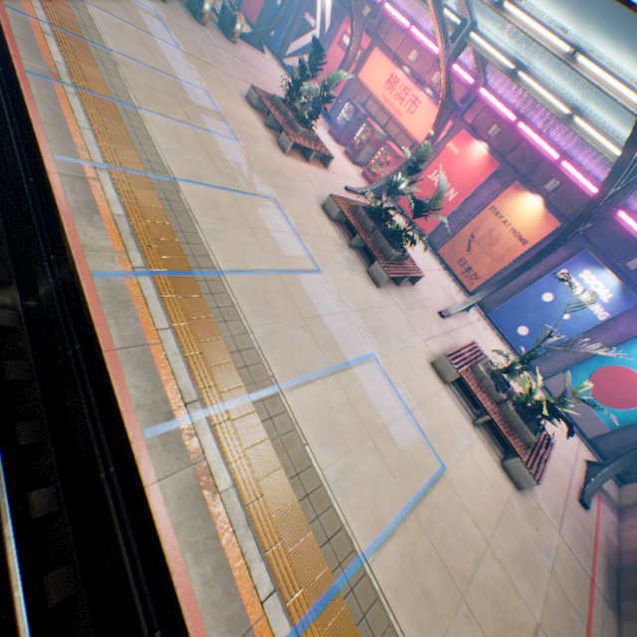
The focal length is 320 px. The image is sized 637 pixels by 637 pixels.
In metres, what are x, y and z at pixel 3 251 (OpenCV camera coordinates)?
(-5.82, -1.24, 5.89)

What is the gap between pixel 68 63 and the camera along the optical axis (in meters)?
8.29

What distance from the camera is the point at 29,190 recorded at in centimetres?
642

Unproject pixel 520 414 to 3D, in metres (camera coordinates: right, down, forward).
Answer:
(5.86, 2.79, 9.27)

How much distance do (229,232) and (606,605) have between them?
12.9 meters

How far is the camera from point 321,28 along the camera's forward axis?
19344 millimetres

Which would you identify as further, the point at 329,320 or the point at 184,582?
the point at 329,320

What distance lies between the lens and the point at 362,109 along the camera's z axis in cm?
1800

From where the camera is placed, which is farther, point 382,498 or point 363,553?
point 382,498

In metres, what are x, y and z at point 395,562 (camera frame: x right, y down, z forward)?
(1.28, 4.04, 5.27)

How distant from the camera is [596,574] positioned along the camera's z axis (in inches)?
324

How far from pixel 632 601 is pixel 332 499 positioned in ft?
29.0

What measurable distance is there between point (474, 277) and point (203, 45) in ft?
56.0

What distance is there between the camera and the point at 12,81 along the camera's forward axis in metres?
7.62

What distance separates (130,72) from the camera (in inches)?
388

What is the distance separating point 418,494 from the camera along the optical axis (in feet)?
21.1

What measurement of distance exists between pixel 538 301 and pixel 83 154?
1598 centimetres

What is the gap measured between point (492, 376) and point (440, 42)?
10.9 m

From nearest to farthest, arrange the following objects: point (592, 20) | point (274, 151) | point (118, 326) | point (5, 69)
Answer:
point (118, 326) < point (5, 69) < point (274, 151) < point (592, 20)

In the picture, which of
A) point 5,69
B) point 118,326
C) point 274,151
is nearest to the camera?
point 118,326

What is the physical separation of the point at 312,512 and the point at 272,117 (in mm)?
14331

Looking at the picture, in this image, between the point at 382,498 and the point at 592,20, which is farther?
the point at 592,20

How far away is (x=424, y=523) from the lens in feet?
20.0
